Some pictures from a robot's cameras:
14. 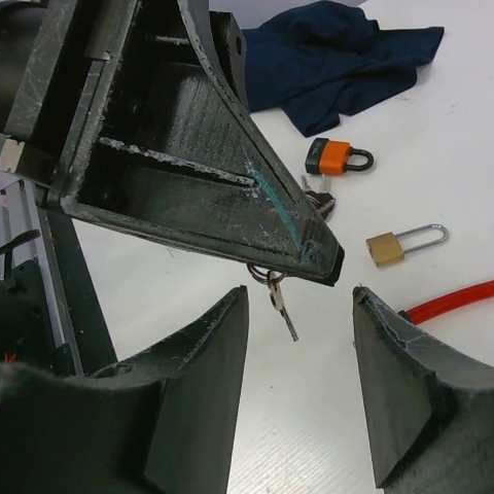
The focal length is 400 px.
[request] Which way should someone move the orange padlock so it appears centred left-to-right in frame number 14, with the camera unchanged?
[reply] Left.
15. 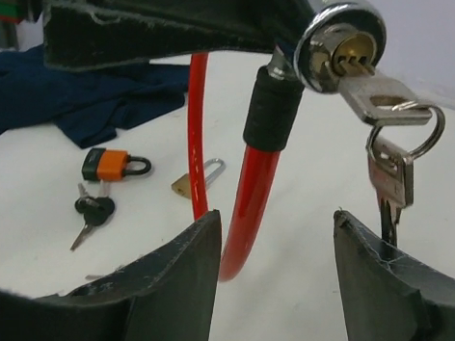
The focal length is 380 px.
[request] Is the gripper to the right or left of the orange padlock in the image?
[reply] Right.
